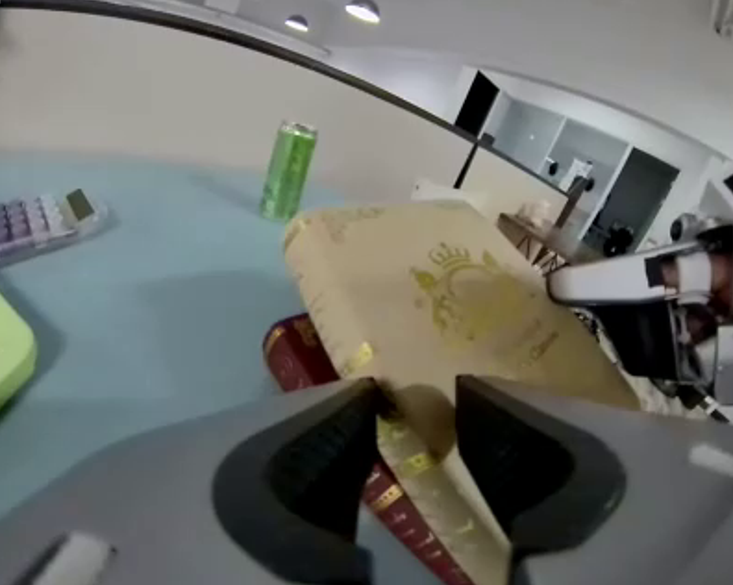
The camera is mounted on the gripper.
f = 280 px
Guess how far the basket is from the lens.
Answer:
The camera can't see the basket from here.
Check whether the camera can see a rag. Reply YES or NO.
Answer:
NO.
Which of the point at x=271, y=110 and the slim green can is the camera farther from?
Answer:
The point at x=271, y=110.
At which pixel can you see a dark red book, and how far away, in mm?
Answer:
x=297, y=350, 191 mm
